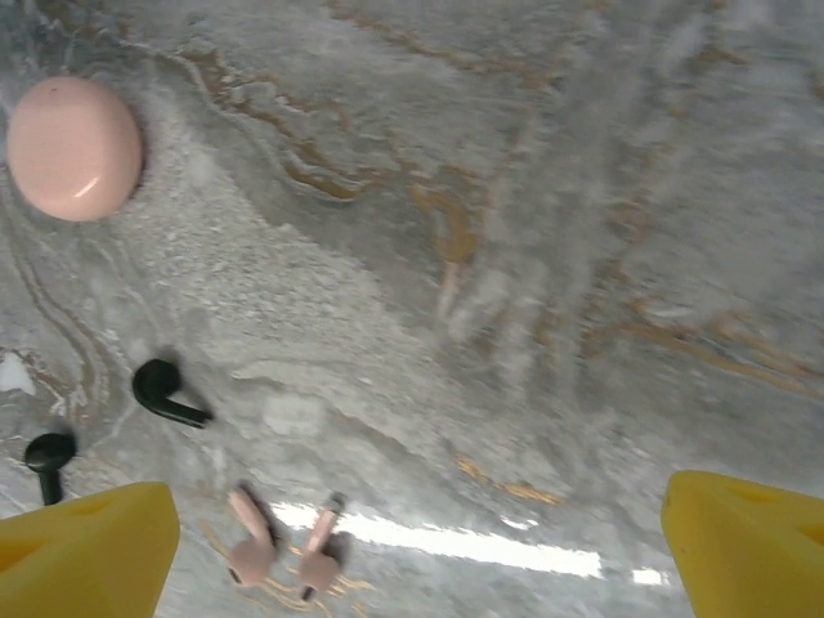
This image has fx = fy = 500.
how far is the hand from the pink case at pixel (74, 147) at the finger tips
Approx. 167 millimetres
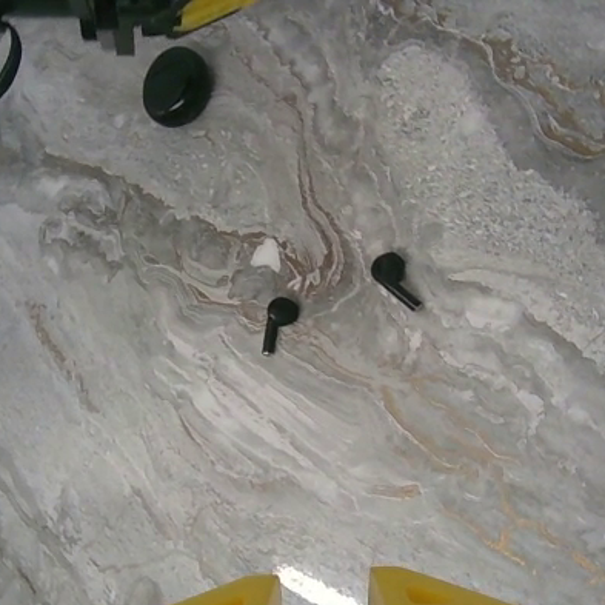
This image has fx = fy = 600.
how far is the hand from the round black disc at the finger tips
Approx. 353 millimetres
